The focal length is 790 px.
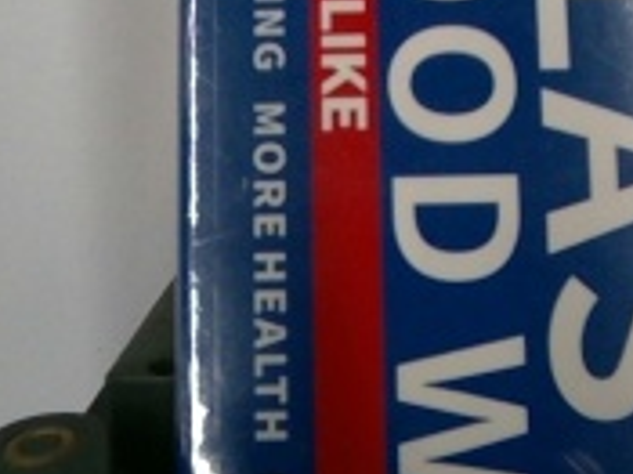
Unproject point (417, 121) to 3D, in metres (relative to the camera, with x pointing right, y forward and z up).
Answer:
(0.007, 0.054, 0.008)

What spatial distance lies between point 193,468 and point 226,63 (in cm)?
2.7

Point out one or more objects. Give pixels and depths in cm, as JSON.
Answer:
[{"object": "box", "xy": [504, 168], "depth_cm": 5.3}]

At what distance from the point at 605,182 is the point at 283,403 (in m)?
0.026

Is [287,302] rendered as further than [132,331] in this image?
No

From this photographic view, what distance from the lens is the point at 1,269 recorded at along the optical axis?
0.403 ft

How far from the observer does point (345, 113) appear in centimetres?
5.4

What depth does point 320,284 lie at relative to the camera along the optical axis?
53 mm

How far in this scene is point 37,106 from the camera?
0.124 meters

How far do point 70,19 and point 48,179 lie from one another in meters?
0.025

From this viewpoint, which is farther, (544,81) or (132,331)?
(132,331)

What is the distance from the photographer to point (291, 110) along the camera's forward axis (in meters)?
0.054

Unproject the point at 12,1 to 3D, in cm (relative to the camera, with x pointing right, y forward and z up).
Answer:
(-4.6, 12.6, 3.6)

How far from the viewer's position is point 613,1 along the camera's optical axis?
5.4 centimetres

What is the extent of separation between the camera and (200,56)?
0.055 metres

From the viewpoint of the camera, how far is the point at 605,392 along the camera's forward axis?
0.051 m

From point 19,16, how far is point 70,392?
0.058 m
